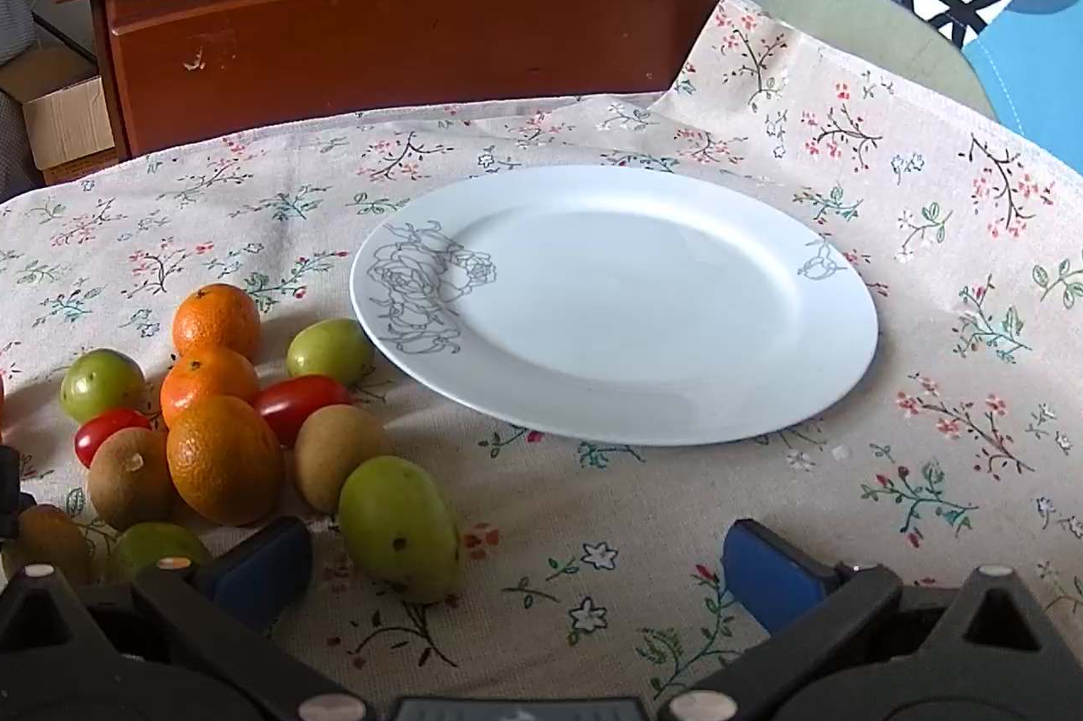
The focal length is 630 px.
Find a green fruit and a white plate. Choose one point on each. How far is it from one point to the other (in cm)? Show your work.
Green fruit: at (400, 532), depth: about 13.3 cm
White plate: at (635, 307), depth: about 23.2 cm
Offset in the image plane: about 9.2 cm
Depth offset = 23.2 - 13.3 = 9.9 cm
Straight-line distance = sqrt(offset in the image plane^2 + depth offset^2) = sqrt(9.2^2 + 9.9^2) = 13.5 cm
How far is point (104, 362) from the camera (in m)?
0.176
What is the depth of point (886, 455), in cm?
17.9
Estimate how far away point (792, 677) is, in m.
0.060
